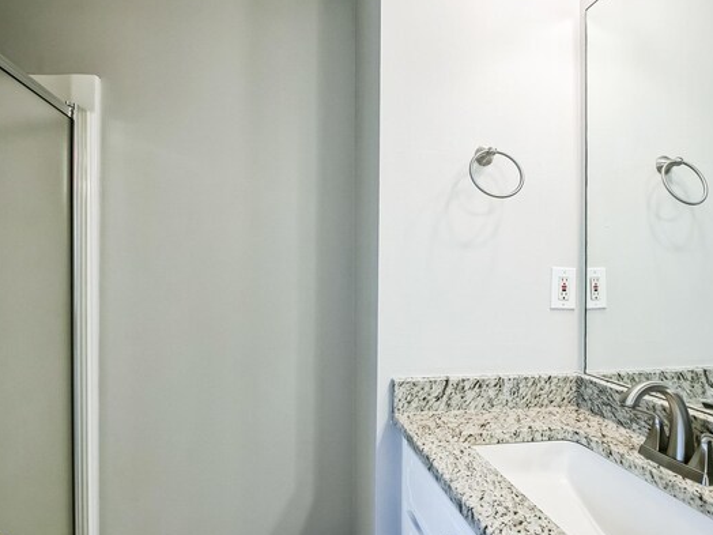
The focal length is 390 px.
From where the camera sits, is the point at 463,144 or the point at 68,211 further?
the point at 68,211

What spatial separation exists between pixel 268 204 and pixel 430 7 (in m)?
0.85

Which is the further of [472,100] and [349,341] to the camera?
[349,341]

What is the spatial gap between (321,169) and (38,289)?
3.37ft

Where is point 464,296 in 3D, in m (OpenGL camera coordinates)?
(0.32, -0.09, -1.16)

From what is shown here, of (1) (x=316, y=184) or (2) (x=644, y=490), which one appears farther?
(1) (x=316, y=184)

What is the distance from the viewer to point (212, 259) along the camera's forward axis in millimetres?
1519

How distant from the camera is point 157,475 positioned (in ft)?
4.84

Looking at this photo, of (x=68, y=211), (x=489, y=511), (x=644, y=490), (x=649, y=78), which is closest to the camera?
(x=489, y=511)

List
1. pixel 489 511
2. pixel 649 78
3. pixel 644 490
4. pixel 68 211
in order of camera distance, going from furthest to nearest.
pixel 68 211
pixel 649 78
pixel 644 490
pixel 489 511

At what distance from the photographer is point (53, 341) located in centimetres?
132

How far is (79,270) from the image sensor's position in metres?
1.42

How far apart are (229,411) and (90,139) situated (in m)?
1.12

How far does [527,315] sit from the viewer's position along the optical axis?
119 centimetres

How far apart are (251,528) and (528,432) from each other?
1148 mm

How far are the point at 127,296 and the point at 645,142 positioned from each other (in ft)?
5.80

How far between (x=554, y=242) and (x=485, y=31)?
0.67 m

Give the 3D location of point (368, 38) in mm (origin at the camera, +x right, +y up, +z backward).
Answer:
(40, 772, -1347)

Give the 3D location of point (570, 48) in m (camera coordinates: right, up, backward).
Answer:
(0.67, 0.68, -1.23)

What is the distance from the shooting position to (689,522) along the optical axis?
2.24 ft

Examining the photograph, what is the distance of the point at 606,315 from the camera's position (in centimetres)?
116

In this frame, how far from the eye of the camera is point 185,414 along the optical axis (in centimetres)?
149

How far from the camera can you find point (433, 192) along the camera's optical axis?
116 cm
